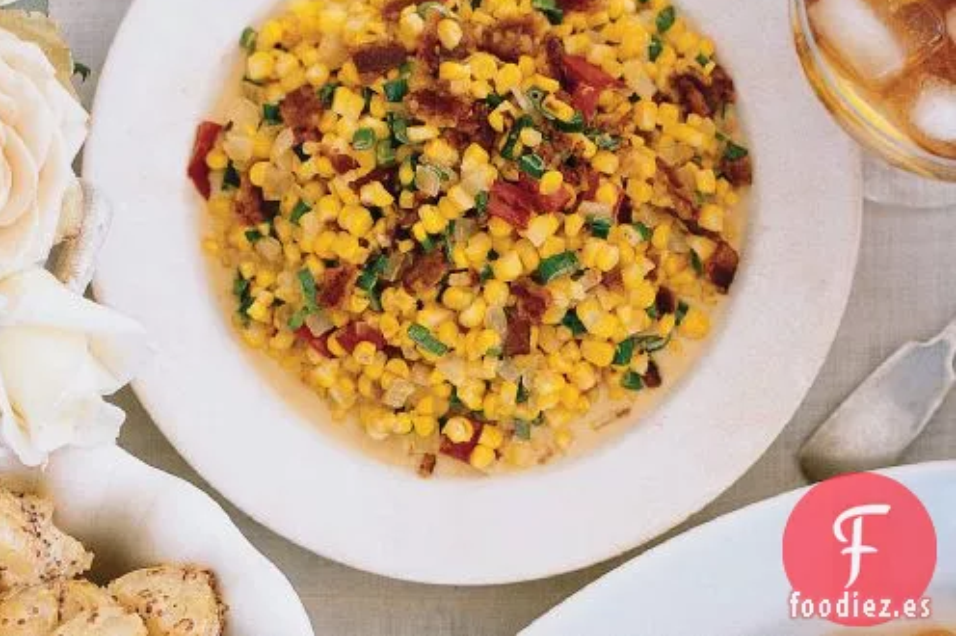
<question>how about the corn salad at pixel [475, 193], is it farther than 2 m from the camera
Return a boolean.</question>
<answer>false</answer>
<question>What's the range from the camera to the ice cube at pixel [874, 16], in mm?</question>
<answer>801 mm</answer>
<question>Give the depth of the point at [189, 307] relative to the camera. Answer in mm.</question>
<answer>874 mm</answer>
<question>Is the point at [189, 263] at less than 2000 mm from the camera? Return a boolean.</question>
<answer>true</answer>
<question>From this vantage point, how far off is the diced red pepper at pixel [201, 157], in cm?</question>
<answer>87.7 cm</answer>
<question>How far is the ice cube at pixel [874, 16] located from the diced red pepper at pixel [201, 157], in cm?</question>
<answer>26.0 cm</answer>
